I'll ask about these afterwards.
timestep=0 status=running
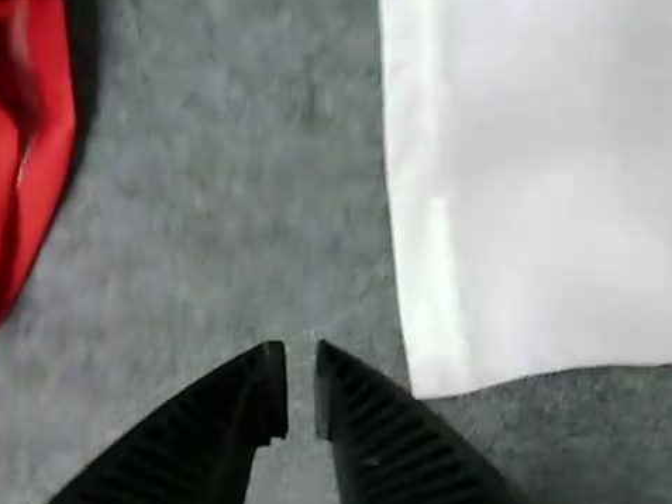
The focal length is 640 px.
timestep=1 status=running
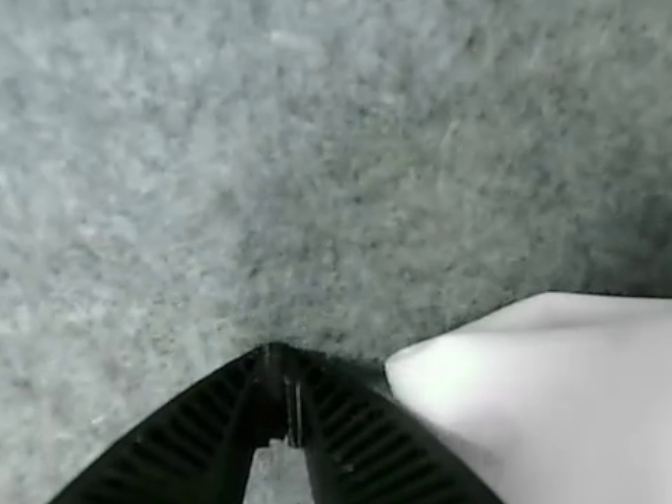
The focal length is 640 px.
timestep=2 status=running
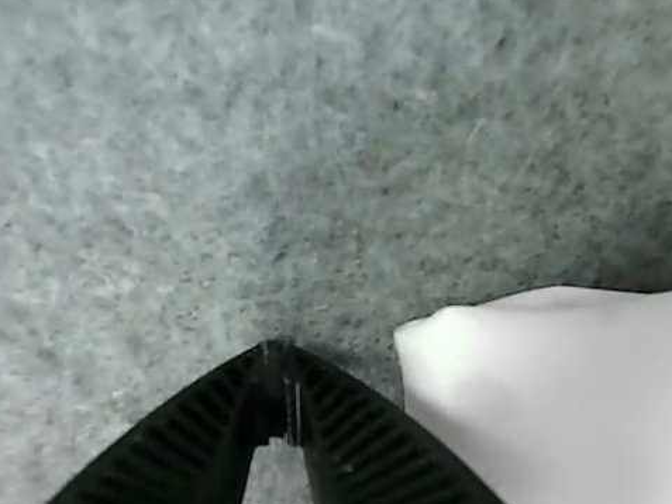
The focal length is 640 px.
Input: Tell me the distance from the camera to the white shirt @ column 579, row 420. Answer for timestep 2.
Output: 122 mm.
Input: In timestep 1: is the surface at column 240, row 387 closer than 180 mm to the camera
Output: Yes.
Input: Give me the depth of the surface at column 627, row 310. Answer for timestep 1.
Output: 115 mm.
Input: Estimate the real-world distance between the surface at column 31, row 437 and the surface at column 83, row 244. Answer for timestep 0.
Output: 73 mm.
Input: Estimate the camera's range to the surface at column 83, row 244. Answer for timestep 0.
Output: 197 mm.
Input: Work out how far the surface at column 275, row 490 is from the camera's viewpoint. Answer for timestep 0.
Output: 222 mm.
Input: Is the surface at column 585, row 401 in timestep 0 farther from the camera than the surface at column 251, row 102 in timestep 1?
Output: Yes.
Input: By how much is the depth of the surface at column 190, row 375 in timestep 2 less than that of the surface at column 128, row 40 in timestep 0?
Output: 58 mm.
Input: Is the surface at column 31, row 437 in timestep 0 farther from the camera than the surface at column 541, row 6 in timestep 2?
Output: Yes.
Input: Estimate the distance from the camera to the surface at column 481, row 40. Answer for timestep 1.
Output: 99 mm.
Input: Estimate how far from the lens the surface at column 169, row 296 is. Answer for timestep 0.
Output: 203 mm.
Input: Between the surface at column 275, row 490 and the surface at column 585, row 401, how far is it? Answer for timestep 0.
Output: 108 mm.
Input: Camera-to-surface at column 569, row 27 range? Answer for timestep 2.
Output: 104 mm.
